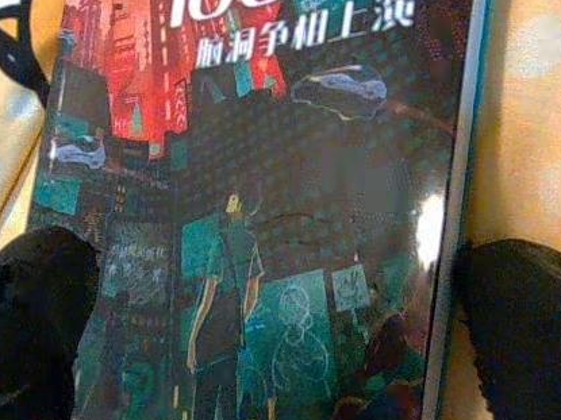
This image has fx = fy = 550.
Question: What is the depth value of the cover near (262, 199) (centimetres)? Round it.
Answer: Depth: 12 centimetres.

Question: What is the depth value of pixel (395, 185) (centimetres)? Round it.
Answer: Depth: 11 centimetres.

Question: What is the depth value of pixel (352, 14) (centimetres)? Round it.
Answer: Depth: 12 centimetres.

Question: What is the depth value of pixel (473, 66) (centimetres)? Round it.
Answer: Depth: 11 centimetres.

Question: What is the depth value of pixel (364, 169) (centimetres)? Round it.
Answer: Depth: 11 centimetres.

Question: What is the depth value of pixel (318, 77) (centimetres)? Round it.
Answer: Depth: 12 centimetres.

